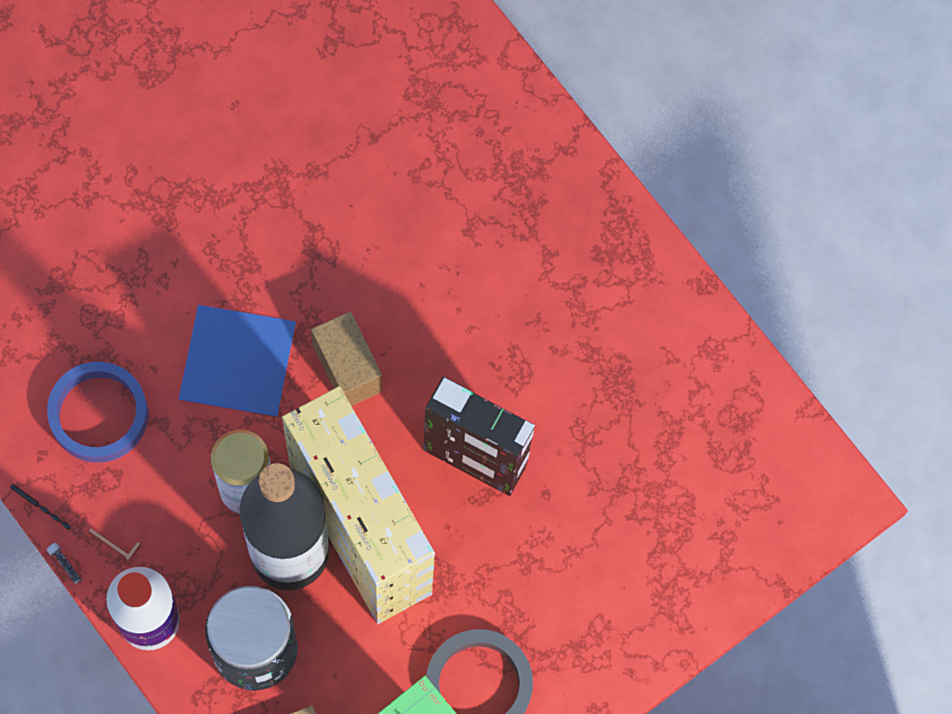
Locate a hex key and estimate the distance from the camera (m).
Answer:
(114, 546), 2.613 m

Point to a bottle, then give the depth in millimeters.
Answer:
(284, 527), 2405 millimeters

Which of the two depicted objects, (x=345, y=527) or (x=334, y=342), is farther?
(x=334, y=342)

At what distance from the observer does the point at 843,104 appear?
142.73 inches

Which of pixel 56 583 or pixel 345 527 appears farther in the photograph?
pixel 56 583

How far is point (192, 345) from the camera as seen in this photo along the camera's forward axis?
2672 mm

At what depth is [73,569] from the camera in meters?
2.604

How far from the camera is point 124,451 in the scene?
263.0 centimetres

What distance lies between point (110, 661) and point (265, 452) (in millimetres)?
968

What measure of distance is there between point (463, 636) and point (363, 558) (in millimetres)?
205

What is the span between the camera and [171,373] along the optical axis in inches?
104.97

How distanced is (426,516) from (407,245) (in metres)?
0.275

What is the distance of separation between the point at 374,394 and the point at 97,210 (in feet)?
1.099

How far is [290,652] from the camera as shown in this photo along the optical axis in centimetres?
251.1

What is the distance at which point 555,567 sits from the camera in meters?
2.625

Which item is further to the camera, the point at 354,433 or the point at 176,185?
the point at 176,185

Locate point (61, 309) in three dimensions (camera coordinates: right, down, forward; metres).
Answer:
(-0.407, -0.047, 2.681)

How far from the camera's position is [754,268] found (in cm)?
356.0

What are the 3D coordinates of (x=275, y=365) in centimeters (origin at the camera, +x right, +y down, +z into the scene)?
(-19.6, 0.9, 266.9)
